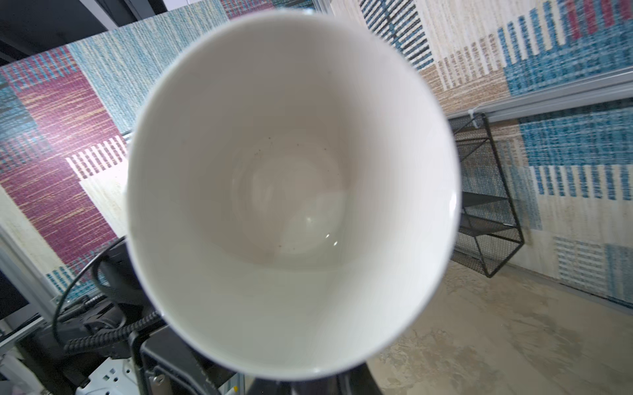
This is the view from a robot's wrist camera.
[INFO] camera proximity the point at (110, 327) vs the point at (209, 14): point at (110, 327)
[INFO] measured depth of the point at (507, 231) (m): 0.522
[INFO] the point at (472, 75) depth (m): 0.446
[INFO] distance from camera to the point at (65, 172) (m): 0.562
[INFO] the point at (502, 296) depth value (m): 0.506
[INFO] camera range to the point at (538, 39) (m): 0.346
